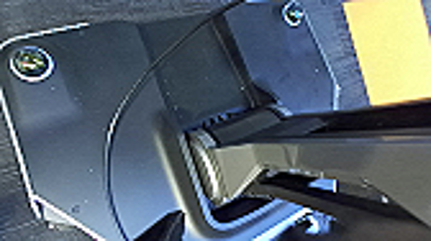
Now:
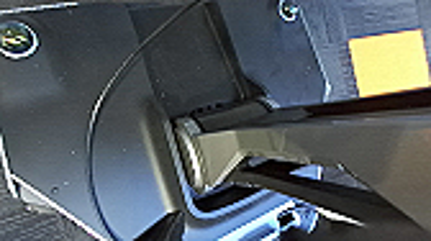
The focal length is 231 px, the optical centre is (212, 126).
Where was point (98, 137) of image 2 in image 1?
[115, 153]
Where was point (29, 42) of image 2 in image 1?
[45, 65]
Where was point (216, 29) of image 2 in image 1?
[223, 39]
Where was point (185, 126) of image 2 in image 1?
[201, 140]
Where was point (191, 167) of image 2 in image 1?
[209, 181]
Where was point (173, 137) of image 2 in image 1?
[188, 150]
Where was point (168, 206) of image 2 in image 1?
[186, 218]
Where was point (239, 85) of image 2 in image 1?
[249, 94]
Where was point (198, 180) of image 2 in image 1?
[216, 193]
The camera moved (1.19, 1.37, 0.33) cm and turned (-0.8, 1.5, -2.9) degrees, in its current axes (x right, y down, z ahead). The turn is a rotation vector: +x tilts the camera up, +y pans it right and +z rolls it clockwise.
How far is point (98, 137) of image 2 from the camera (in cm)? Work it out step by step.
Match in image 1: (115, 153)
Lens distortion: small
Without the rotation = (115, 153) rotated by (0.8, -1.5, 2.9) degrees = (107, 145)
Disparity in x = 107 - 98 = 9 px, too small to triangulate
Depth: about 36.7 cm
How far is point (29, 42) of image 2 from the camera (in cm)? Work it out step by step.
Match in image 1: (45, 65)
Lens distortion: small
Without the rotation = (45, 65) rotated by (0.8, -1.5, 2.9) degrees = (38, 52)
Disparity in y = 52 - 42 = 10 px
Pixels from centre = 52 - 126 = -74 px
Depth = (focal length * move down - pixels from centre * move ahead) / disparity = (231 * 1.37 - (-74) * 0.33) / 10 = (316.47 - (-24.42)) / 10 = 340.89 / 10 = 34.1 cm
